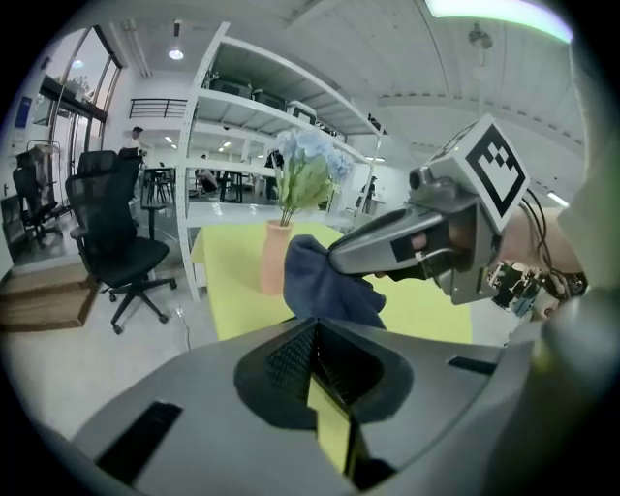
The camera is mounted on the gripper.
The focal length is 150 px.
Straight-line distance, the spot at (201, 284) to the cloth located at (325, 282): 124.7 cm.
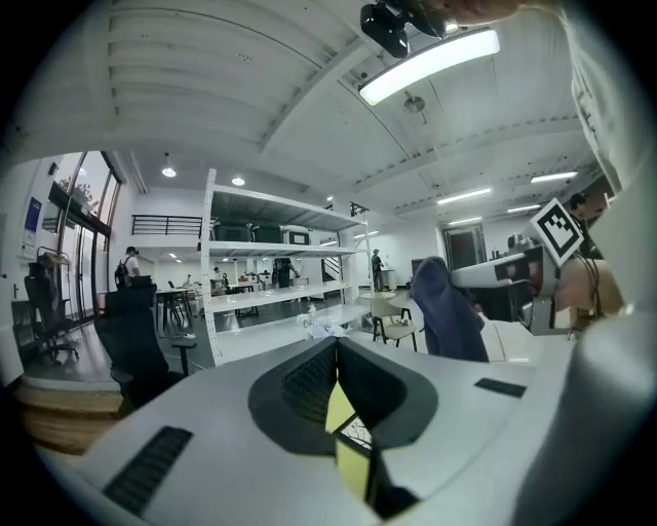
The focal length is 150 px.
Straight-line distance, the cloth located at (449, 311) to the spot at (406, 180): 347.3 cm.
